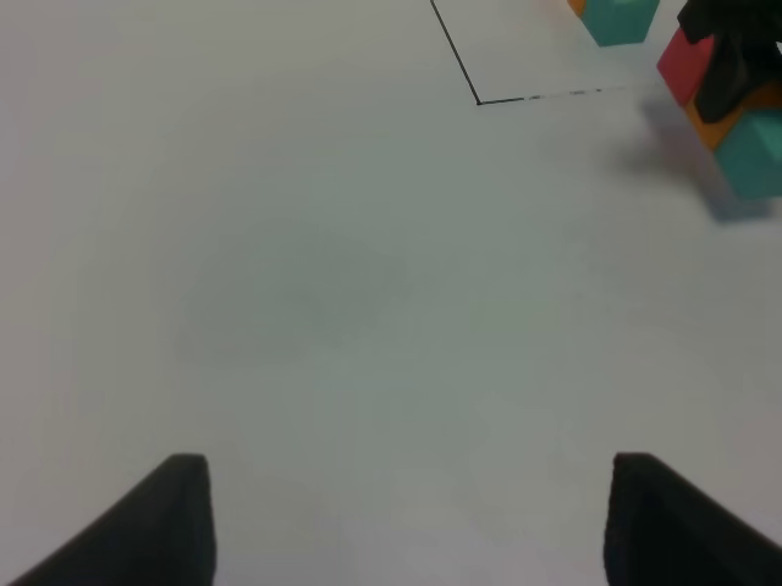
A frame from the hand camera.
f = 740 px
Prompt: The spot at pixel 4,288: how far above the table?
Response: Its height is 0 millimetres.

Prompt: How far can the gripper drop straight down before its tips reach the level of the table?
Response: The tips are 222 millimetres up.

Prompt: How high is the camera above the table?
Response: The camera is at 338 millimetres.

